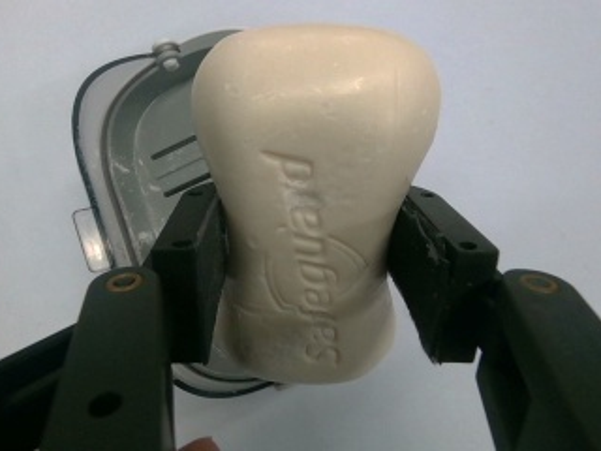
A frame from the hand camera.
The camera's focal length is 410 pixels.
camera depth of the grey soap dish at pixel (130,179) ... 153mm
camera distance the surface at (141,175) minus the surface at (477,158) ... -44mm
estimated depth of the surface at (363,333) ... 102mm
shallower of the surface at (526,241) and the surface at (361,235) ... the surface at (361,235)
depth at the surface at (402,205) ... 99mm
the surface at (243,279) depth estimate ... 98mm
